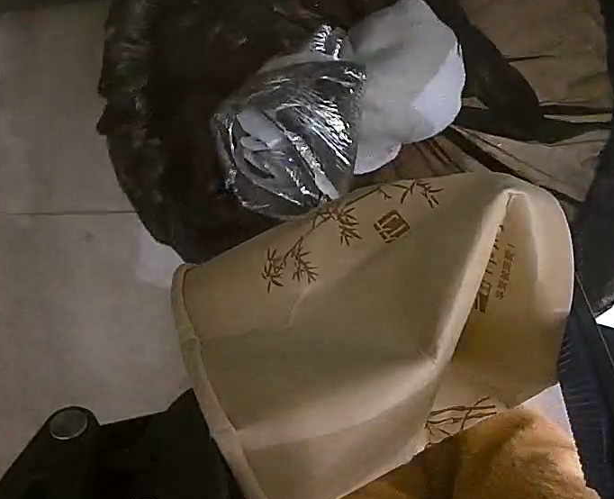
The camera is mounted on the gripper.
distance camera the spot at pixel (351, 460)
8.8 centimeters
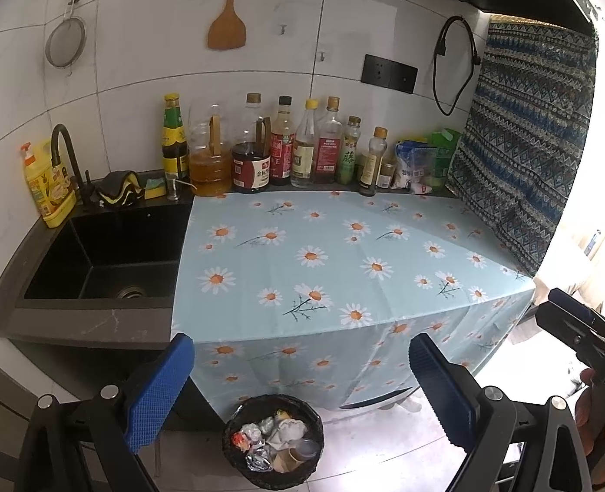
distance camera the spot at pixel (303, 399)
62.1 centimeters
